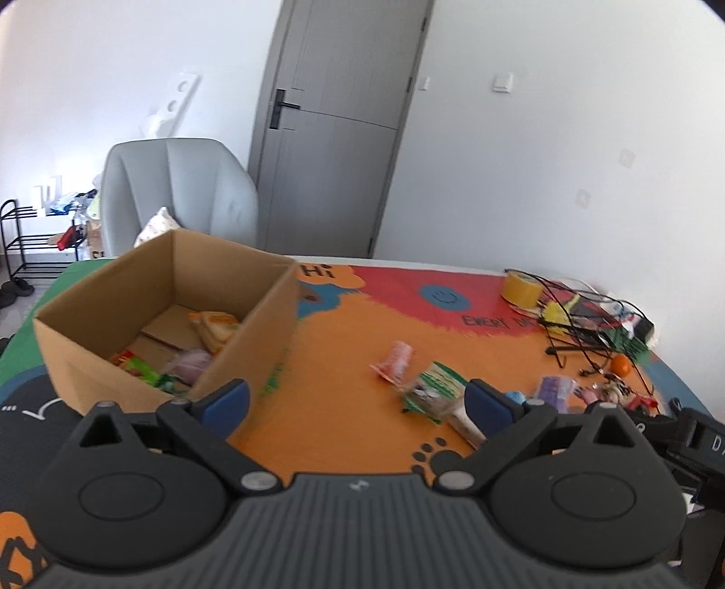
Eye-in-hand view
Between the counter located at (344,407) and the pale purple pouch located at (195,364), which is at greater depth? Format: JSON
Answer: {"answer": "counter"}
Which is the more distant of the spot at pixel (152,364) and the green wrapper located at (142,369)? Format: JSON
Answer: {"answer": "spot at pixel (152,364)"}
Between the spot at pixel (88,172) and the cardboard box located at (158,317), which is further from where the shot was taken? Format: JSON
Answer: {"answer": "spot at pixel (88,172)"}
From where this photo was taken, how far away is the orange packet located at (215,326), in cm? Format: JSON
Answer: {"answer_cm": 29.3}
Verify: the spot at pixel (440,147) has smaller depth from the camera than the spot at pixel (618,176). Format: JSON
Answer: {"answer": false}
